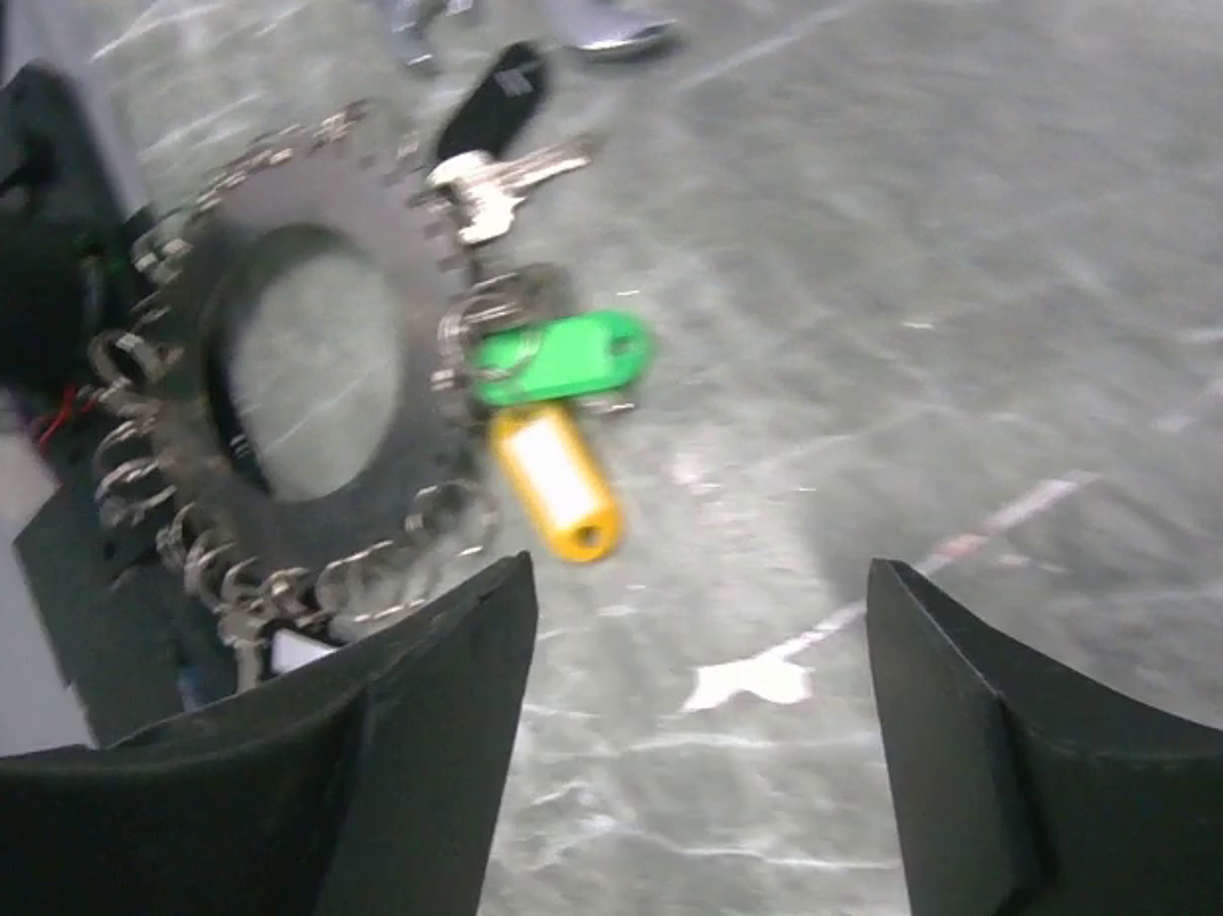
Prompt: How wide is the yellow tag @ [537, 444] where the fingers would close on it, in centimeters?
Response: 2.3 cm

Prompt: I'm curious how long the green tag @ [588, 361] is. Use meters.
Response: 0.045 m

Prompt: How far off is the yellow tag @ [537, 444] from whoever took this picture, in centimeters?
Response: 23.7 cm

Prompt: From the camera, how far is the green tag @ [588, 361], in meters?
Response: 0.230 m

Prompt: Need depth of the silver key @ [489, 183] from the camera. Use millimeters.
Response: 253 mm

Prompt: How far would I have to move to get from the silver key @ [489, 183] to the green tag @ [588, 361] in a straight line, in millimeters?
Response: 69 mm

